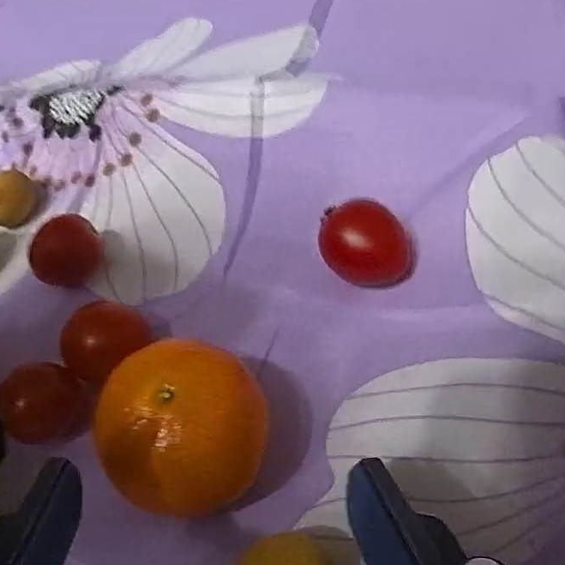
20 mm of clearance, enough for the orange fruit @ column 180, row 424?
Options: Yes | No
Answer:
No
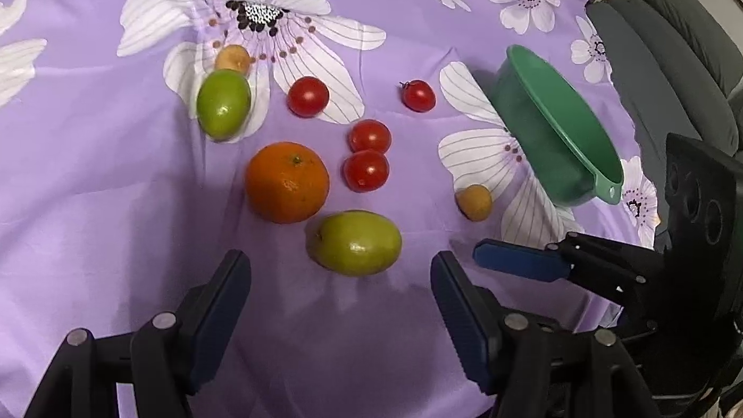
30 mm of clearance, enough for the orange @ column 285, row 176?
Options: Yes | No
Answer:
No
